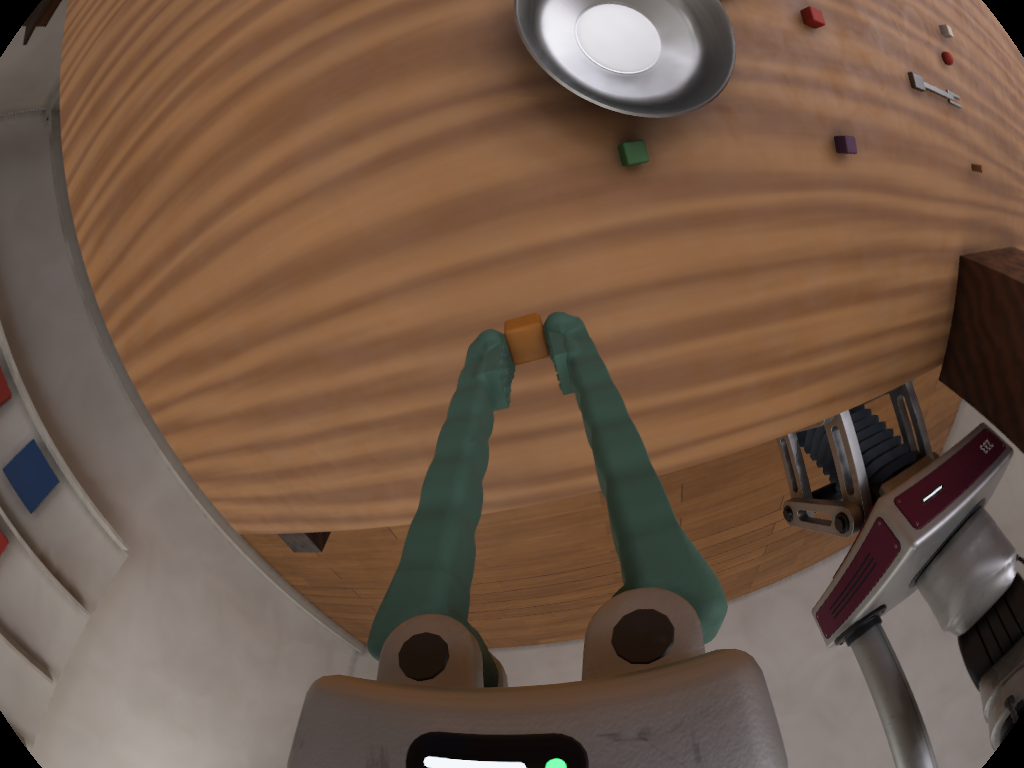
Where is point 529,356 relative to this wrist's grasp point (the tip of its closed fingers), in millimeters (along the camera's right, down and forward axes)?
(0, 5, -4)

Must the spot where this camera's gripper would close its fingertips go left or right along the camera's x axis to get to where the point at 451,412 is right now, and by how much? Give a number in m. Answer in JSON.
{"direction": "left", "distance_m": 0.028}

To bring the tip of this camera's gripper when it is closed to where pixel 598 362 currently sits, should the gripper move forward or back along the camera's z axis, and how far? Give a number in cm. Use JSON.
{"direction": "back", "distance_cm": 4.9}

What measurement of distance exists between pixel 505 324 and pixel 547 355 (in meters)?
0.025

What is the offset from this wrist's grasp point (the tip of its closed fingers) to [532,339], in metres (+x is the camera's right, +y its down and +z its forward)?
(0.001, -0.003, -0.008)

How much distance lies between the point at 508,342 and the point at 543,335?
0.016 metres

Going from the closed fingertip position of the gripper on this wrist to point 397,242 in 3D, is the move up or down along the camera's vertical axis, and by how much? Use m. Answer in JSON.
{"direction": "up", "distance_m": 0.097}

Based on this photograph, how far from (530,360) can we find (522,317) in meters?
0.022

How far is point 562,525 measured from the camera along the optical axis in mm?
1564

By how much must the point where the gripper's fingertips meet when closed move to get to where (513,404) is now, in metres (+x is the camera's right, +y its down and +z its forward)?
(-0.007, 0.037, 0.170)

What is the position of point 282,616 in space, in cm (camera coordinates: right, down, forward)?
(-168.0, 170.2, 192.8)

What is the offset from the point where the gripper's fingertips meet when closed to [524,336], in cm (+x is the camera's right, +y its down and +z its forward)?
(-0.2, -0.4, -0.9)

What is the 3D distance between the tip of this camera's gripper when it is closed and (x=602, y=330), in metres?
0.153

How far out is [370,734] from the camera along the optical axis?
26 millimetres

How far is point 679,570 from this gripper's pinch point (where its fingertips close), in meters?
0.132

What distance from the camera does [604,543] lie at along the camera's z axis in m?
1.636

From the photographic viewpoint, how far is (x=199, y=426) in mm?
372

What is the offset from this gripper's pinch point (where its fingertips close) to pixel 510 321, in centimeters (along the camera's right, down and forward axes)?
(-0.9, -1.2, 0.1)

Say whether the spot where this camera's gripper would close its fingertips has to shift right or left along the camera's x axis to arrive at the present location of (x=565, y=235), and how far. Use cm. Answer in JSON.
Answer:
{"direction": "right", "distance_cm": 3.4}

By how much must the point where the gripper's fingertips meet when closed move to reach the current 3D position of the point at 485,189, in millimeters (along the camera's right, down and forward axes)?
(-28, -131, 79)
